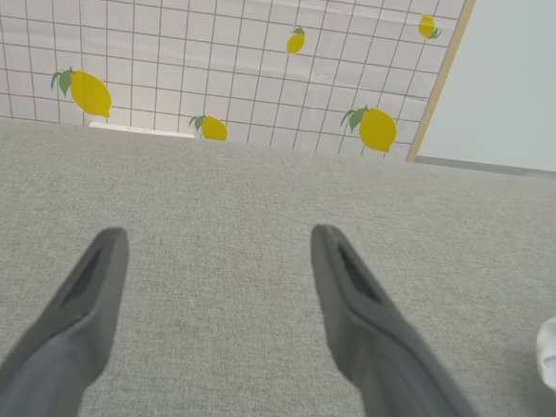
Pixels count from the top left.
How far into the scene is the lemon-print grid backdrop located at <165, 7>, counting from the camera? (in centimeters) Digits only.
79.9
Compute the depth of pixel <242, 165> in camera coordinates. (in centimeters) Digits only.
39.2
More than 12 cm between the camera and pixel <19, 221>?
Yes.
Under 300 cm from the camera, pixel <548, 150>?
Yes.
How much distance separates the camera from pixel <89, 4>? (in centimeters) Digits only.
77.7
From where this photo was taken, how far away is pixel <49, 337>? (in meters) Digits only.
0.071
